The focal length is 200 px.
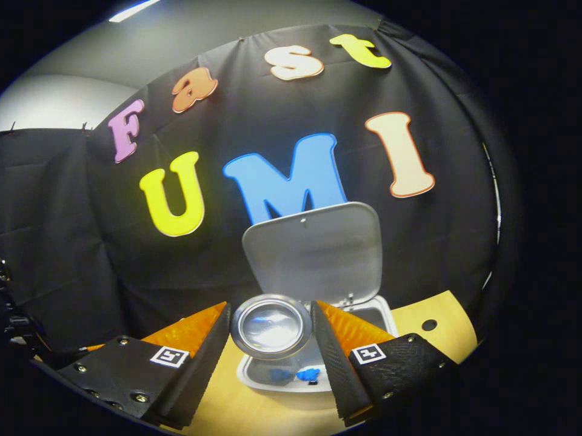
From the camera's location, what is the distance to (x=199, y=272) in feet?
2.026

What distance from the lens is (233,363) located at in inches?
15.59

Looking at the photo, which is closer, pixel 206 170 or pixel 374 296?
pixel 374 296

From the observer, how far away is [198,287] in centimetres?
63.1

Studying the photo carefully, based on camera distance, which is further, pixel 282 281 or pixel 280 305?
pixel 282 281

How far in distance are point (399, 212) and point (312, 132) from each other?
0.357m

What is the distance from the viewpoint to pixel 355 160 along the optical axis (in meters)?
0.497

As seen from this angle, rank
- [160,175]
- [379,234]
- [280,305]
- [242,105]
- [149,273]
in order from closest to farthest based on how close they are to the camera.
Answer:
[280,305]
[379,234]
[242,105]
[160,175]
[149,273]

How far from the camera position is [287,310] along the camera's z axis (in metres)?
0.130

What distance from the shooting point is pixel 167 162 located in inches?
21.71

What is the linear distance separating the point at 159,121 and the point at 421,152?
92.1 centimetres

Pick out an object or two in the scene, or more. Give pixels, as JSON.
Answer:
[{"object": "bin", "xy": [305, 375]}]

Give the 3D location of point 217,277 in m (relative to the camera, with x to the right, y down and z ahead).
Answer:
(-0.251, 0.234, 0.611)

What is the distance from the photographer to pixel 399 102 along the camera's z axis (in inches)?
16.95

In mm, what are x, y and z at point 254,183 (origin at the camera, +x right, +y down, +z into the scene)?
(-101, -113, 537)

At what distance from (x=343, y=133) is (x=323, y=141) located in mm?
66

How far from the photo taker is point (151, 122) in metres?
0.532

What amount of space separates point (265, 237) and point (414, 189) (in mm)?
479
